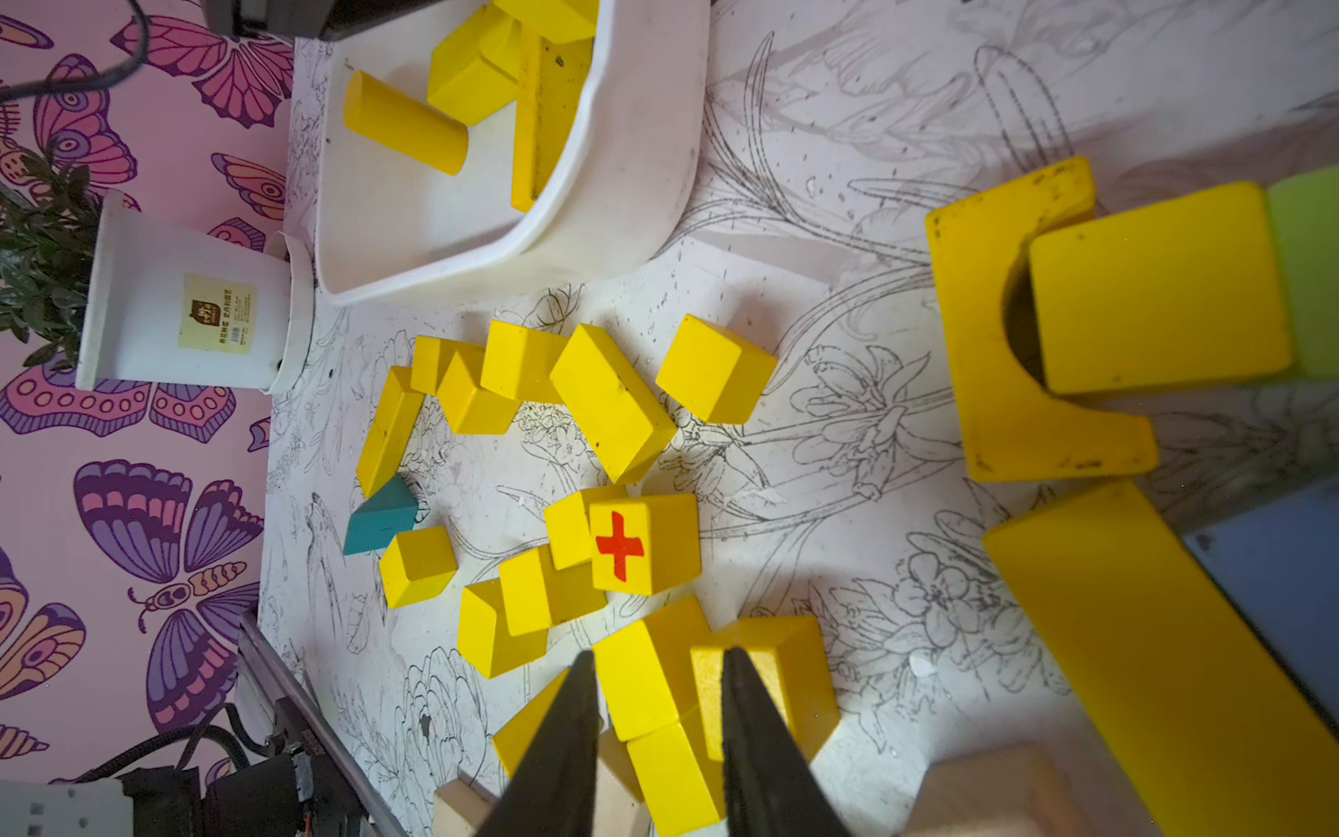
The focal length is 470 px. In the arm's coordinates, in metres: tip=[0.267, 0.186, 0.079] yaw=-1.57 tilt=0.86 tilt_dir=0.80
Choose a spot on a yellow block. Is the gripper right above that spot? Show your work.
Yellow block: at (1118, 573)
Spot straight below the gripper: (805, 599)
Offset right in the image ≈ 0.072 m
Offset up in the image ≈ 0.020 m
Image right, in the arm's axes = (cos(yaw), sin(yaw)) = (cos(-1.57), sin(-1.57)) = (0.001, -1.000)
Image up, in the arm's axes = (-sin(yaw), cos(yaw)) = (1.000, 0.001)
Move = offset right * image right + offset up * image up = 0.072 * (0.001, -1.000) + 0.020 * (1.000, 0.001) = (0.020, -0.072) m
New position = tip + move = (0.267, 0.186) + (0.020, -0.072) = (0.287, 0.114) m
Length of the move = sqrt(0.020^2 + (-0.072)^2) = 0.075 m
Lined up (within 0.02 m)? 0.075 >= 0.02, so no
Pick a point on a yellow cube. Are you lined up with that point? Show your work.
Yellow cube: at (713, 376)
Spot straight below the gripper: (805, 599)
Offset right in the image ≈ -0.017 m
Offset up in the image ≈ 0.065 m
Image right, in the arm's axes = (cos(yaw), sin(yaw)) = (cos(-1.57), sin(-1.57)) = (0.001, -1.000)
Image up, in the arm's axes = (-sin(yaw), cos(yaw)) = (1.000, 0.001)
Move = offset right * image right + offset up * image up = -0.017 * (0.001, -1.000) + 0.065 * (1.000, 0.001) = (0.065, 0.017) m
New position = tip + move = (0.267, 0.186) + (0.065, 0.017) = (0.332, 0.203) m
Length of the move = sqrt(0.065^2 + 0.017^2) = 0.067 m
Lined up (within 0.02 m)? 0.067 >= 0.02, so no
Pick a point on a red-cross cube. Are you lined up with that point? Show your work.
Red-cross cube: at (648, 550)
Spot straight below the gripper: (805, 599)
Offset right in the image ≈ -0.040 m
Offset up in the image ≈ 0.013 m
Image right, in the arm's axes = (cos(yaw), sin(yaw)) = (cos(-1.57), sin(-1.57)) = (0.001, -1.000)
Image up, in the arm's axes = (-sin(yaw), cos(yaw)) = (1.000, 0.001)
Move = offset right * image right + offset up * image up = -0.040 * (0.001, -1.000) + 0.013 * (1.000, 0.001) = (0.013, 0.040) m
New position = tip + move = (0.267, 0.186) + (0.013, 0.040) = (0.280, 0.226) m
Length of the move = sqrt(0.013^2 + 0.040^2) = 0.042 m
Lined up (within 0.02 m)? 0.042 >= 0.02, so no
